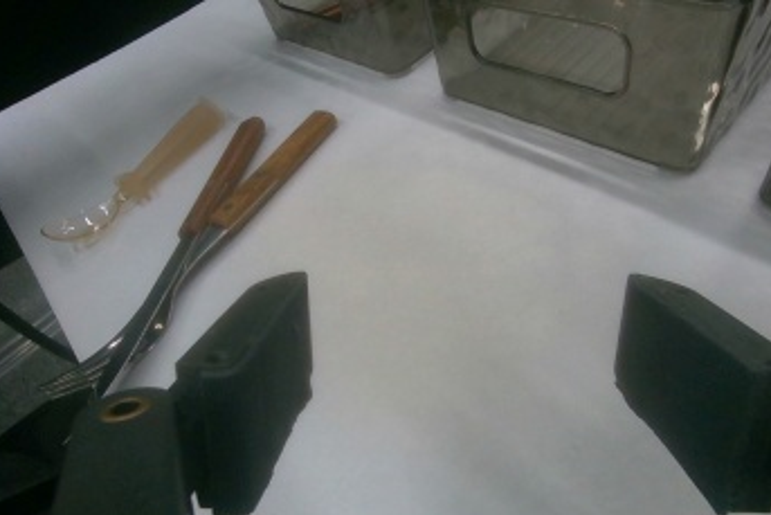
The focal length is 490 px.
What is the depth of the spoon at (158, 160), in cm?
29.9
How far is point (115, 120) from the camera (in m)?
0.364
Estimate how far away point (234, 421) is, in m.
0.067
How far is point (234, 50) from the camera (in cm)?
39.2
